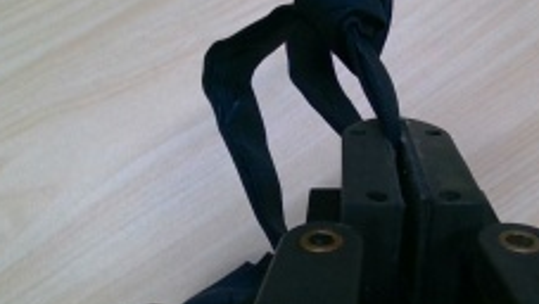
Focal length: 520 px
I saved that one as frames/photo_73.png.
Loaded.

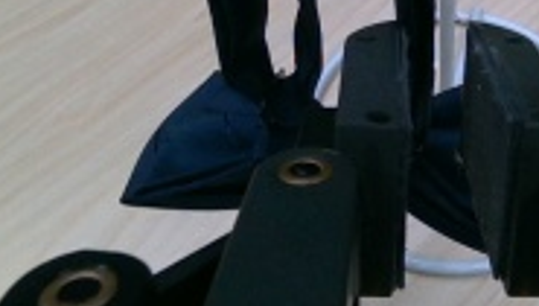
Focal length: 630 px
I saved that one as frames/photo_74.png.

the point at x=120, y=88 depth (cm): 33
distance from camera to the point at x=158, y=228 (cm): 29
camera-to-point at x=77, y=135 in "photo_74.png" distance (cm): 32
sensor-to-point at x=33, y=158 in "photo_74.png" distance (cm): 32
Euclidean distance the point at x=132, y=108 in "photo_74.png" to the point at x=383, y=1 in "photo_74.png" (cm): 14
